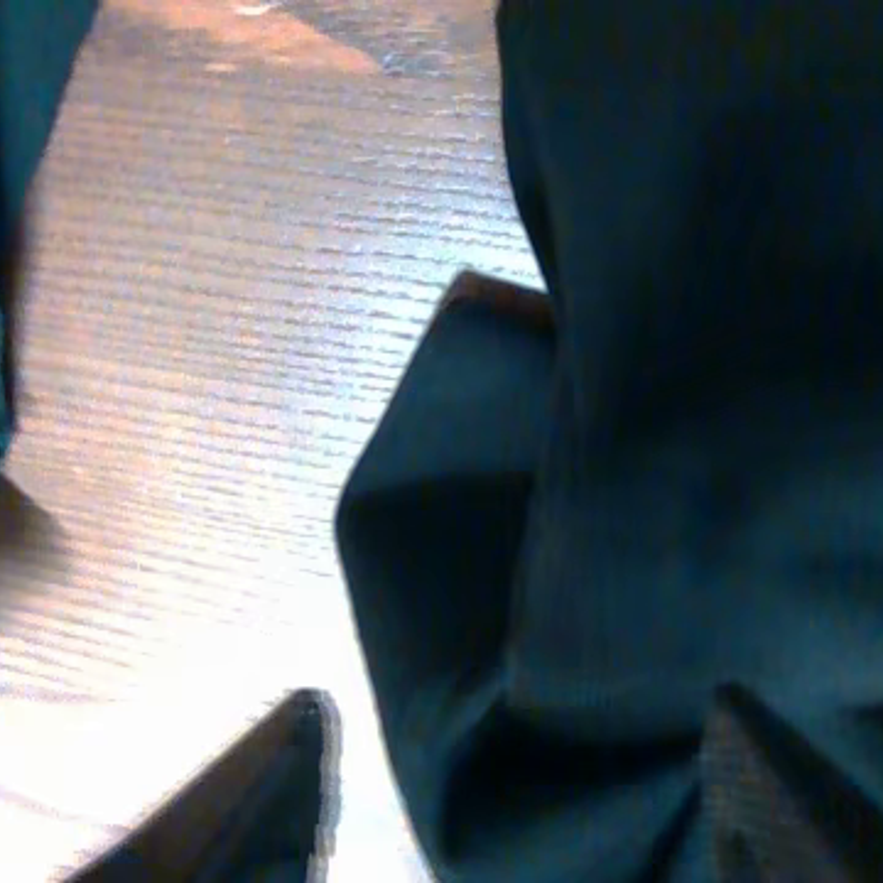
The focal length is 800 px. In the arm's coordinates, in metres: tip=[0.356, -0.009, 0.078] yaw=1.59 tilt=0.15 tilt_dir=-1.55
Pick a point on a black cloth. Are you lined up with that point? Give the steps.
Black cloth: pixel (864, 391)
Spot straight below the gripper: (556, 438)
Error right in the image ≈ 0.055 m
Error up in the image ≈ 0.019 m
Image right, in the arm's axes = (cos(yaw), sin(yaw)) = (cos(1.59), sin(1.59)) = (-0.019, 1.000)
Image up, in the arm's axes = (-sin(yaw), cos(yaw)) = (-1.000, -0.019)
Move = error right × image right + error up × image up = 0.055 × (-0.019, 1.000) + 0.019 × (-1.000, -0.019) = (-0.020, 0.055) m
New position = tip + move = (0.356, -0.009) + (-0.020, 0.055) = (0.336, 0.046) m
Length of the move = √((-0.020)² + 0.055²) = 0.059 m
Lined up (within 0.02 m)? 0.059 ≥ 0.02, so no
